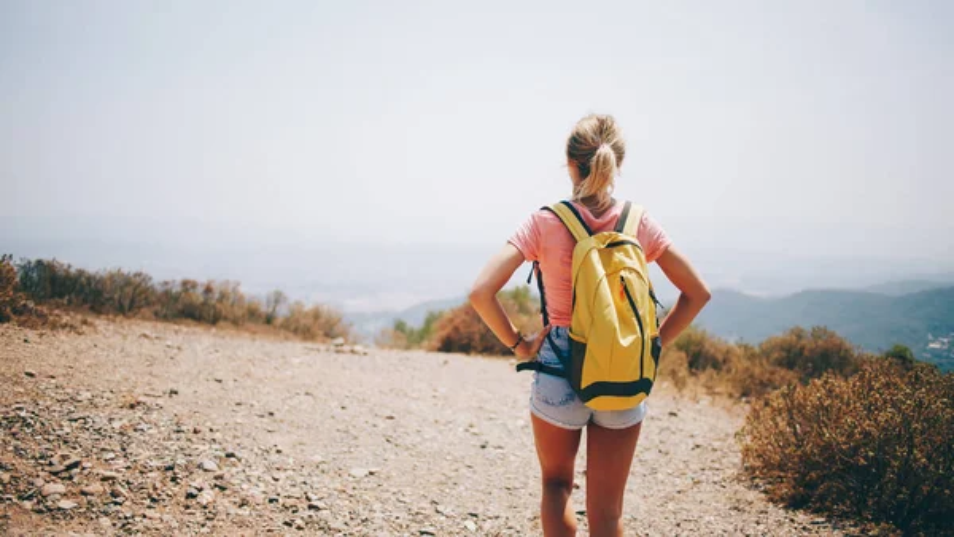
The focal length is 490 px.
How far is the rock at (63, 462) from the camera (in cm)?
349.6
